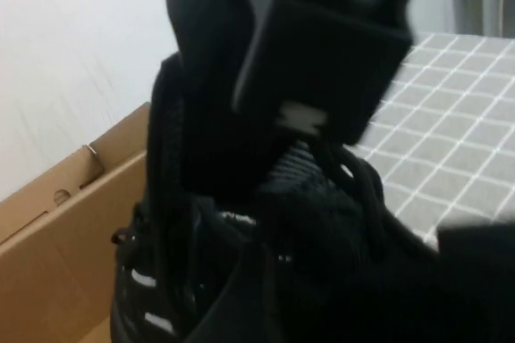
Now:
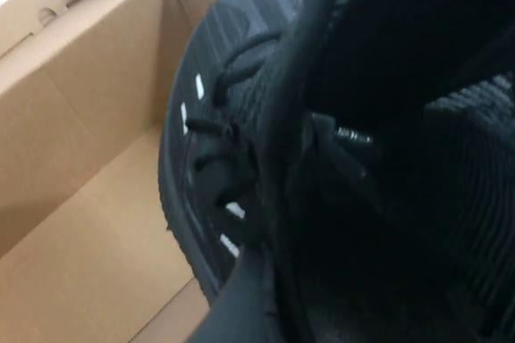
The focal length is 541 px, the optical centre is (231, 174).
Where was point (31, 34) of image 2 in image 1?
[46, 212]
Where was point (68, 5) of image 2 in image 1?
[81, 187]
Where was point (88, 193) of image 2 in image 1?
out of view
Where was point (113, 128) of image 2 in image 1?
[106, 287]
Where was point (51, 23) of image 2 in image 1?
[64, 202]
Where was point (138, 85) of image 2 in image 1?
hidden
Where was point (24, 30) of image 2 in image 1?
[40, 208]
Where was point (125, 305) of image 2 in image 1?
out of view
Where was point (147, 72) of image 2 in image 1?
hidden
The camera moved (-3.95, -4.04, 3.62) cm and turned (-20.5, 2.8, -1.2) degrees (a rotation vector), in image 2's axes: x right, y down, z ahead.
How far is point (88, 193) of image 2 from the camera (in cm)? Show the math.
In image 1: out of view, so can't triangulate
Depth by eye ~ 48.0 cm
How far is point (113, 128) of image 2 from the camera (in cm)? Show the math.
In image 1: (106, 287)
Lens distortion: small
Corrected for the turn = (106, 287) rotated by (20.5, -2.8, 1.2) degrees = (79, 88)
Disparity in y = 88 - 128 = -40 px
Pixels from centre = 88 - 174 = -86 px
Depth = (focal length * move down - pixels from centre * move ahead) / disparity = (541 * (-4.04) - (-86) * 3.62) / (-40) = (-2185.64 - (-311.32)) / (-40) = -1874.32 / (-40) = 46.9 cm
